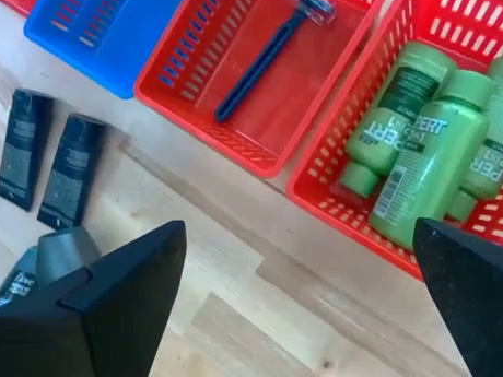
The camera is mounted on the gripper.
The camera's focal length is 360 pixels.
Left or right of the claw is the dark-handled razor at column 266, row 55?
left
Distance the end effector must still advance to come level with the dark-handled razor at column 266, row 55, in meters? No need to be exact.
0.18
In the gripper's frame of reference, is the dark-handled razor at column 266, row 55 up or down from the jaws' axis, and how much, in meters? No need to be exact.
0.05 up
